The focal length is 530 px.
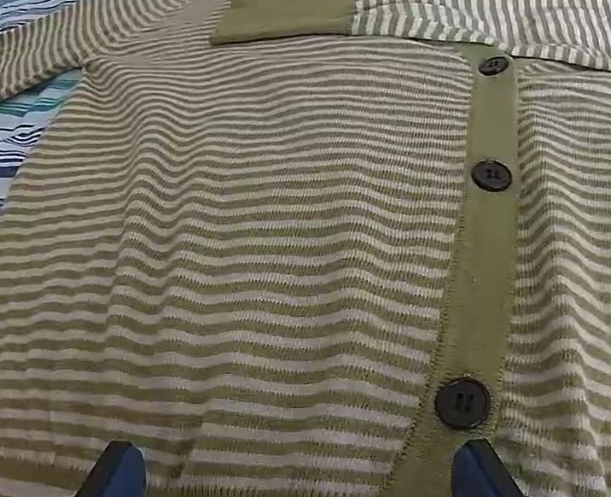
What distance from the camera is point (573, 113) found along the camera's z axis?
0.20 metres

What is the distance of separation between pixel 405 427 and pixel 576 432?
46 mm

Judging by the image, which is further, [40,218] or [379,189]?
[40,218]

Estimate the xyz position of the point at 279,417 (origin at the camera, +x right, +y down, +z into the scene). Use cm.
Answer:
(-0.7, 4.6, 13.9)

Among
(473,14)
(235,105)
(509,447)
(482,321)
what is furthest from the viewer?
(473,14)

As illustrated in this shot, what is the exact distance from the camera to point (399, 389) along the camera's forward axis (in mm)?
137

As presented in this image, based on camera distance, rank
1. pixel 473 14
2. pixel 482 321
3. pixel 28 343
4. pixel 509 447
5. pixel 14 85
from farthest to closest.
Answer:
pixel 14 85
pixel 473 14
pixel 28 343
pixel 482 321
pixel 509 447

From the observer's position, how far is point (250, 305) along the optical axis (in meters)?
0.16

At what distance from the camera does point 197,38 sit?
0.969 ft

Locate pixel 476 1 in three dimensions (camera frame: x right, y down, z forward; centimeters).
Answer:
(10.2, -15.0, 28.0)

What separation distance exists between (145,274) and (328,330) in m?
0.07

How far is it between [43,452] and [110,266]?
7.1 centimetres

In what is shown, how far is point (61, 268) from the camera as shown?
0.610ft

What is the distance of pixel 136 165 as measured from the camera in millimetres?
207

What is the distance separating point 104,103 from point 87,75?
41 millimetres

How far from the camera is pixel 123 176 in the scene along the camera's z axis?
0.22 m

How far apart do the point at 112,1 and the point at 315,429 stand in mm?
373

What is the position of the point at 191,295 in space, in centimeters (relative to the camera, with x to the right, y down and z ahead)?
(-3.7, 1.5, 16.6)

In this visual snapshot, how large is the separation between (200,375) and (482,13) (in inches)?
9.81

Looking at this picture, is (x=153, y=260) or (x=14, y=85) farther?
(x=14, y=85)

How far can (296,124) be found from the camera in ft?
0.71

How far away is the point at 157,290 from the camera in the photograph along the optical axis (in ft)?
0.56

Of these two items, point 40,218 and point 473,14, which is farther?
point 473,14
